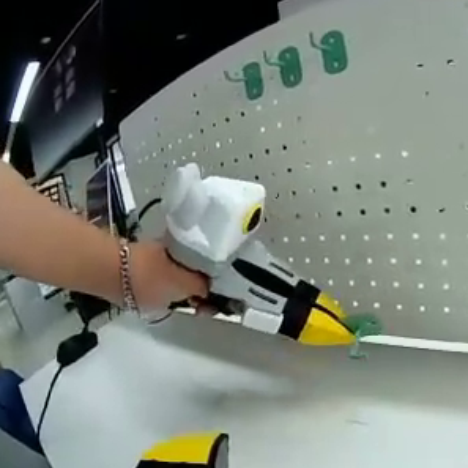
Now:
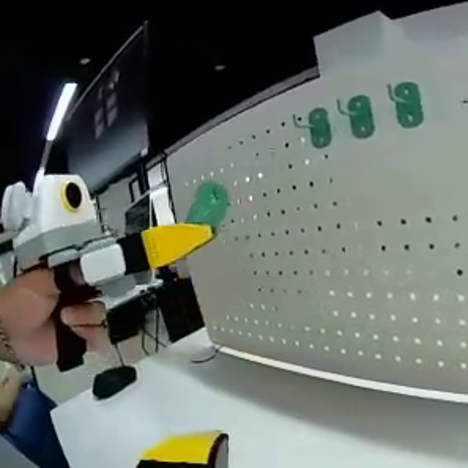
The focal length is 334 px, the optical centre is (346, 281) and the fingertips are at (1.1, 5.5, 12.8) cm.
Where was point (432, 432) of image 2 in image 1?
[384, 378]
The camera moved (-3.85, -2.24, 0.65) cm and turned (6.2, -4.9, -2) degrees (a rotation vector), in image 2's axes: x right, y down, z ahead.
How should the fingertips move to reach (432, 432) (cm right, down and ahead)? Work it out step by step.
Same point in image 1: (384, 378)
Lens distortion: too large to triangulate
Estimated depth ≈ 31.1 cm
Right of the camera ≈ 8.9 cm
Down from the camera ≈ 15.5 cm
Offset = (right, down, depth) - fingertips = (8.9, 15.5, 31.1) - (1.1, 5.5, 12.8) = (7.8, 10.0, 18.3) cm
Between the fingers? no
